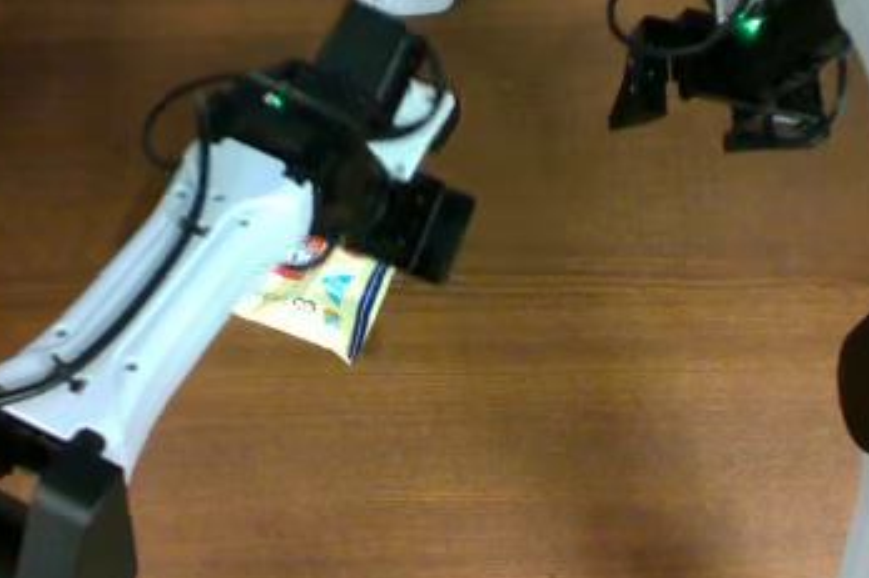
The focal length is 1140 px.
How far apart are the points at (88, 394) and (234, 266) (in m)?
0.10
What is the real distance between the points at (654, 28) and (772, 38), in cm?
8.5
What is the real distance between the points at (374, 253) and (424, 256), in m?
0.04
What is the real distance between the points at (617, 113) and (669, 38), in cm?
6.9
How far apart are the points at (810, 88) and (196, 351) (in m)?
0.46
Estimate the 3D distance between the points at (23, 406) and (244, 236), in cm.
12.7
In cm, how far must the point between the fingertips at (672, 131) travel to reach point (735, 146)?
4.8
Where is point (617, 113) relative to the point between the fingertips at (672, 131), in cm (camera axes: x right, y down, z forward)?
-4.5, -1.0, -2.8
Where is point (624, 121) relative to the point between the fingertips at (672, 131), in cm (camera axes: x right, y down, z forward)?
-4.3, -0.2, -4.6
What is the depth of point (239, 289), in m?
0.55
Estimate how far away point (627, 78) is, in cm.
78.8
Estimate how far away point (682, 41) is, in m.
0.74
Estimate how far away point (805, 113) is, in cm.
74.9
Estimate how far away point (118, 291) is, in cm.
49.6
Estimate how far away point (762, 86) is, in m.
0.72
